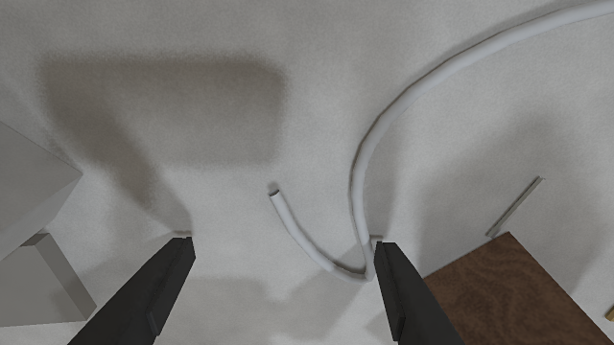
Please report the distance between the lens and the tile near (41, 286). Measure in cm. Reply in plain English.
From the lens, the tile near (41, 286) is about 14.9 centimeters away.
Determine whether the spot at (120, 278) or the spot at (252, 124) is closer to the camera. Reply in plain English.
Checking the spot at (120, 278) against the spot at (252, 124), the one with less depth is the spot at (252, 124).
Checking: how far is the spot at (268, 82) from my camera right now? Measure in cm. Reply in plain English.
Along the camera's viewing axis, the spot at (268, 82) is 11.1 centimeters out.
